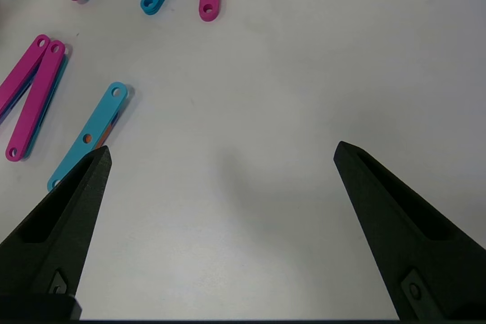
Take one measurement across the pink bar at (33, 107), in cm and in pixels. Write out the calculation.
Real size ≈ 12.9 cm
Opposite edges: (12, 161), (59, 41)
Size in pixels = √((59 - 12)² + (161 - 41)²) = 129 px
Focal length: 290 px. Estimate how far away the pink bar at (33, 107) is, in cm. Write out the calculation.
Depth = focal length · real size / size in pixels = 290 · 12.9 / 129 = 29.0 cm
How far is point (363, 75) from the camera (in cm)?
22.9
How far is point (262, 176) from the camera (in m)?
0.23
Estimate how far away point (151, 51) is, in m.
0.28
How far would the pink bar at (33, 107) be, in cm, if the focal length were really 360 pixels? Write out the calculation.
Depth = focal length · real size / size in pixels = 360 · 12.9 / 129 = 36.0 cm
